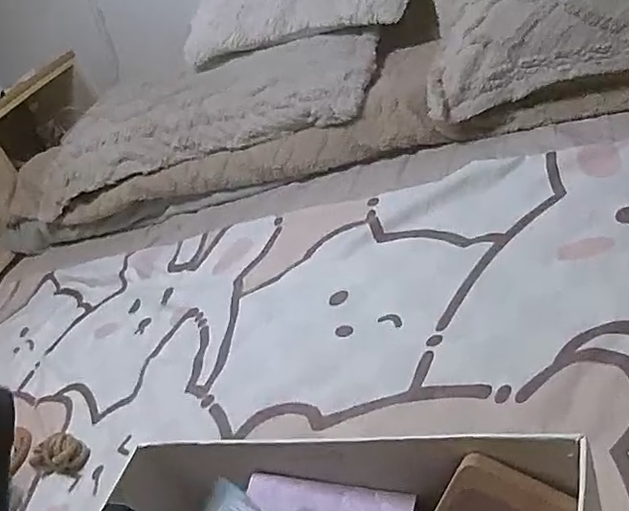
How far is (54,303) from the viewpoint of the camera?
2.957ft

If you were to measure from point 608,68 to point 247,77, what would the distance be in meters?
0.538

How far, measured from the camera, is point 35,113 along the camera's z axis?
1.496m

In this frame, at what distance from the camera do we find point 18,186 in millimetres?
1160

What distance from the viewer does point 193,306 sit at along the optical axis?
0.658 m

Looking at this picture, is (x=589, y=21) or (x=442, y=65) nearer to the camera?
(x=589, y=21)

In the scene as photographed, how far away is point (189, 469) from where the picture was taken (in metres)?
0.329

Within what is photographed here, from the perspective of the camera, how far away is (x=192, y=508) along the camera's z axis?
349mm

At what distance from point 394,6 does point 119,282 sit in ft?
1.878

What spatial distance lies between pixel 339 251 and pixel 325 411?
0.209 metres

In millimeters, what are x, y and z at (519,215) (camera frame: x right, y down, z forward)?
(187, -40, 524)

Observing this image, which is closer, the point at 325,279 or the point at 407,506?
the point at 407,506

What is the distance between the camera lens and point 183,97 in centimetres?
95.6

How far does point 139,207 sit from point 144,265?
7.42 inches

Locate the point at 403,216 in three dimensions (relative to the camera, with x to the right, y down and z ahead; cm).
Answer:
(9.1, -4.1, 60.7)

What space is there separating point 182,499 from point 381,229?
1.156 ft

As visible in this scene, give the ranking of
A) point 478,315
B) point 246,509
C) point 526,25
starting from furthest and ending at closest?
point 526,25 → point 478,315 → point 246,509

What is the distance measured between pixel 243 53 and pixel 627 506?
0.889 metres

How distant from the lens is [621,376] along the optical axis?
33.9 cm

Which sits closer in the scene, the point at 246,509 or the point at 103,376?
the point at 246,509

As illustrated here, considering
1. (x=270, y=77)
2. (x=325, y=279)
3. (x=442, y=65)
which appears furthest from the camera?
(x=270, y=77)

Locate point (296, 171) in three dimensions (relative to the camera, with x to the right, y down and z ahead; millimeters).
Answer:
(-27, -119, 834)

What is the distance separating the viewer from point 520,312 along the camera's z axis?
1.416 feet
